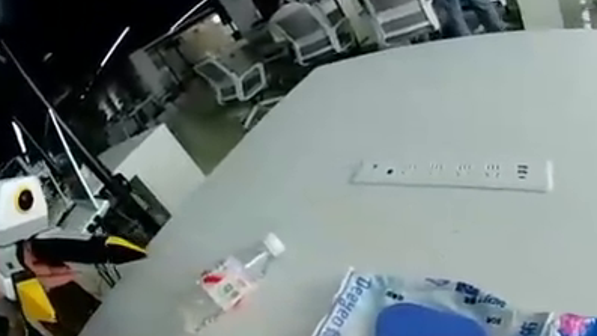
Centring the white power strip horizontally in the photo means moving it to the left.
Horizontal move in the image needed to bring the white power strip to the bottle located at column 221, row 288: left.
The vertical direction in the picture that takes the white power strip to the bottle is down.
